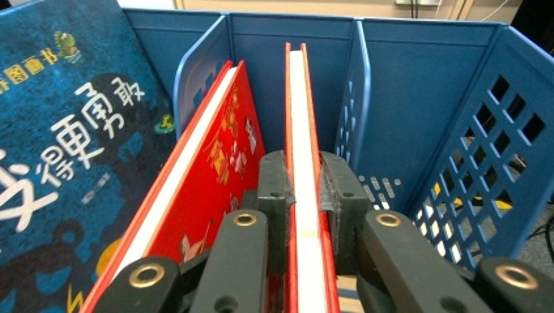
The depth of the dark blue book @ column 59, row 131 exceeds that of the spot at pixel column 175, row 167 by 2.9cm.
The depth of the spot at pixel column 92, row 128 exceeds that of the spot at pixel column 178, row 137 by 3.1cm.
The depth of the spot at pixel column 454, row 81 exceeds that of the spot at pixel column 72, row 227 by 3.5cm.
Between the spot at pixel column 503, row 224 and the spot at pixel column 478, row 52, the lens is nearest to the spot at pixel column 503, row 224.
